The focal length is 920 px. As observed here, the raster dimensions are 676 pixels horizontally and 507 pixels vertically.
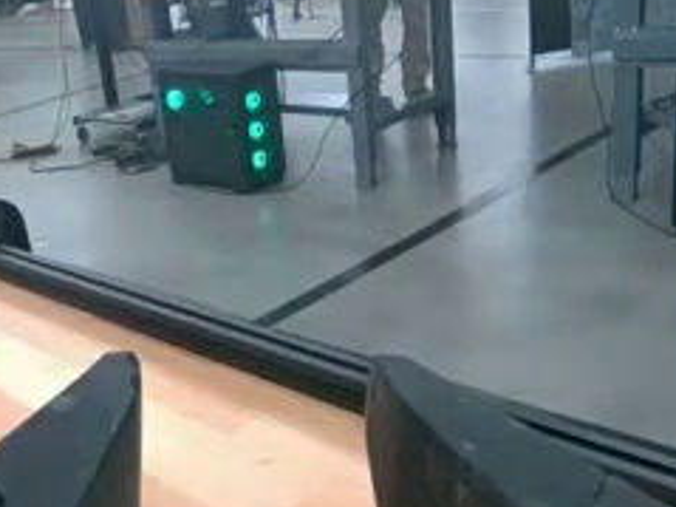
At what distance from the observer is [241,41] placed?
3.527 metres

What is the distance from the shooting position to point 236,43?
11.545ft

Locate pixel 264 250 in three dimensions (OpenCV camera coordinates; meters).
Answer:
(-0.249, -0.010, 2.989)

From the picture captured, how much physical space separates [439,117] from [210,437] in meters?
3.421

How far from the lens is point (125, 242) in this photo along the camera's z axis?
315.6 cm

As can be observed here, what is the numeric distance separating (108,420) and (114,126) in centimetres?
458.0

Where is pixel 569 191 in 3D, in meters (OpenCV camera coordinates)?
(0.755, -0.210, 3.262)

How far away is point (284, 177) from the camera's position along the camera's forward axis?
3692 mm

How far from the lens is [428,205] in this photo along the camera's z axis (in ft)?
10.680

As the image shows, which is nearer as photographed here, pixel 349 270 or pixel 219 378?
pixel 219 378

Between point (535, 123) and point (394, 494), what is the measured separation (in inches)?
161.30

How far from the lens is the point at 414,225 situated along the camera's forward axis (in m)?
3.092

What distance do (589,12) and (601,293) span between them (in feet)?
8.784

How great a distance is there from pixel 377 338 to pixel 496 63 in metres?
3.188

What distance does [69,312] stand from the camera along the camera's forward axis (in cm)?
61.2

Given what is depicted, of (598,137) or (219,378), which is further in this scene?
(598,137)

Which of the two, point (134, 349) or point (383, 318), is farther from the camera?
point (383, 318)

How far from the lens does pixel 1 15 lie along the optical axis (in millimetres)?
5002

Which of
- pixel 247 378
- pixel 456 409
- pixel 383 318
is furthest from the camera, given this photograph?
pixel 383 318

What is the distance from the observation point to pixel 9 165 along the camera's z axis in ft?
14.195

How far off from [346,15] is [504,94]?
139.5 cm

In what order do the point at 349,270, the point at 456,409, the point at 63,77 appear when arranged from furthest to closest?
the point at 63,77 → the point at 349,270 → the point at 456,409

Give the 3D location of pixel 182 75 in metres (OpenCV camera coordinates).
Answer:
(-0.621, -0.707, 3.562)
